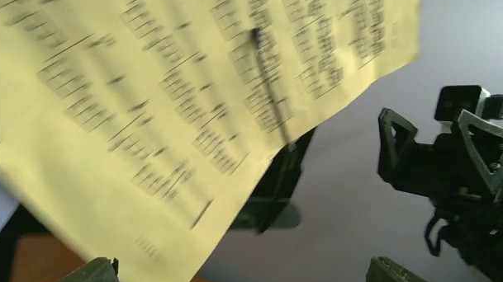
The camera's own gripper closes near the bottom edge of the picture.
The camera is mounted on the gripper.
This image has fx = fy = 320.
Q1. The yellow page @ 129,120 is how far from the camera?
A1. Approximately 167mm

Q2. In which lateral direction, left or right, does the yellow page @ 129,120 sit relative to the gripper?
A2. Left

